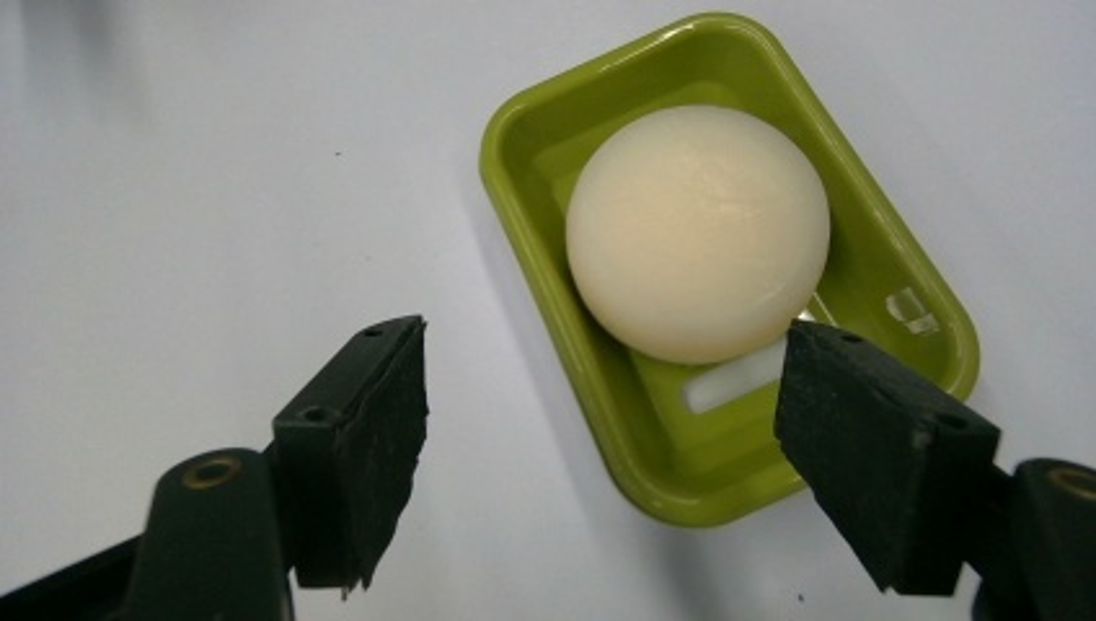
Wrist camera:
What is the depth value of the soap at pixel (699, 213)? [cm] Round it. Estimated at 14 centimeters.
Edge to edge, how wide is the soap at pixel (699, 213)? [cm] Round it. roughly 6 centimeters
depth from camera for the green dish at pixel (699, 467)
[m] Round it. It's 0.15 meters away.
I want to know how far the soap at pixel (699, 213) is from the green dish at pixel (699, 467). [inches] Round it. It comes to 3 inches.
